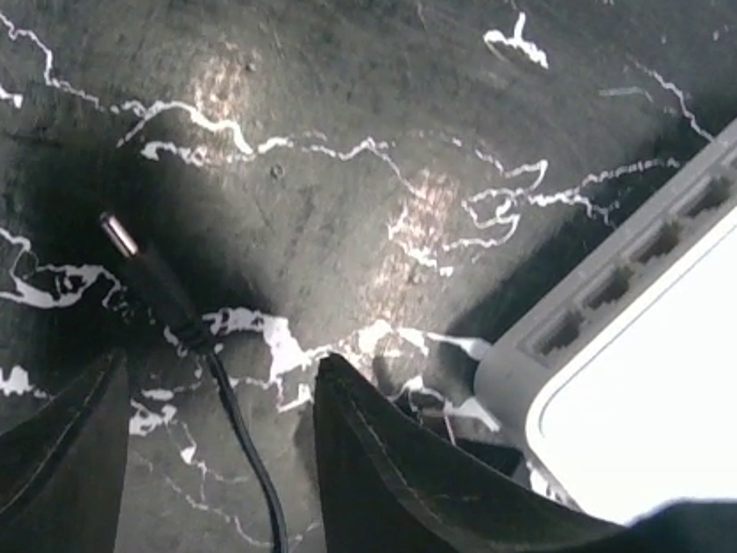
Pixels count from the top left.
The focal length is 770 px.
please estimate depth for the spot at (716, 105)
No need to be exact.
19 cm

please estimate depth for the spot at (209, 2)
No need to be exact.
14 cm

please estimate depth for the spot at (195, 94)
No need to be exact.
14 cm

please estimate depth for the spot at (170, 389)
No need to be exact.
16 cm

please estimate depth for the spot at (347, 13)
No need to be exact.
15 cm

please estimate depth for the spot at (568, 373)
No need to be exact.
17 cm

